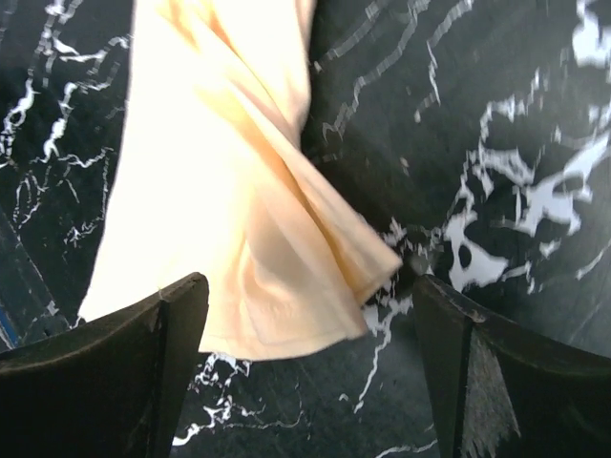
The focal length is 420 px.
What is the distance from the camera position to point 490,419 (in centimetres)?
7.7

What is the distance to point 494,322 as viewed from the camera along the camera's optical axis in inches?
3.64

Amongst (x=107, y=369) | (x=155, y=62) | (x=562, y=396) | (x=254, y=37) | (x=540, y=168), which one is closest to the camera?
(x=562, y=396)

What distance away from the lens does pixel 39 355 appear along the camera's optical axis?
7.8 cm

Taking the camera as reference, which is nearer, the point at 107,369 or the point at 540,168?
the point at 107,369

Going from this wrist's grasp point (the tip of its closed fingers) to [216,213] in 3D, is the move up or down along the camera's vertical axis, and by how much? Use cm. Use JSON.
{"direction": "up", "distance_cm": 2.6}

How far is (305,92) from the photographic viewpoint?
6.61 inches

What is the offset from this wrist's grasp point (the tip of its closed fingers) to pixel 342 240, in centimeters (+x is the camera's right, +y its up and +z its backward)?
(1.4, 1.4, -1.6)

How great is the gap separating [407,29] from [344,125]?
0.140ft

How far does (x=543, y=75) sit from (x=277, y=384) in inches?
6.93

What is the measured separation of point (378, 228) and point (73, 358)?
0.12 meters

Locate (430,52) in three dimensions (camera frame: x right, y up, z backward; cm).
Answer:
(4.6, 6.5, -15.0)

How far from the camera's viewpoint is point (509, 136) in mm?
141

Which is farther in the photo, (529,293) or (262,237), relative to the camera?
(262,237)

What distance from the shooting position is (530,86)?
136mm

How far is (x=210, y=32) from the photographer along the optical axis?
6.83 inches

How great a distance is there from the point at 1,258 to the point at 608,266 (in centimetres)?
37.6

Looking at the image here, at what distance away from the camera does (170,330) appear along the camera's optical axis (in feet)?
0.37

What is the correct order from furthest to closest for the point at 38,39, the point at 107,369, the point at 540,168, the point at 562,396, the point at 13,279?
the point at 13,279 → the point at 38,39 → the point at 540,168 → the point at 107,369 → the point at 562,396

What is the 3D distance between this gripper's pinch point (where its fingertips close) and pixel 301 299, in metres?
0.03

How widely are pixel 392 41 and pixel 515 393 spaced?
0.437 feet

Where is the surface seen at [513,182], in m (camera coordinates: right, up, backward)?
(0.074, 0.017, -0.143)

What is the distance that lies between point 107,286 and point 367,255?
15.5 centimetres

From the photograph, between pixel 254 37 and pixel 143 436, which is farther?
pixel 254 37

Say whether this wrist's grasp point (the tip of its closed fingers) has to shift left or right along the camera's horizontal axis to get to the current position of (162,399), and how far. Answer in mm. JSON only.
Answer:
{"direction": "left", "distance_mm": 38}

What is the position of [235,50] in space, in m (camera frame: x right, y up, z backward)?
(-0.029, 0.074, -0.174)

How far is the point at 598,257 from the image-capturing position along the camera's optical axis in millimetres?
134
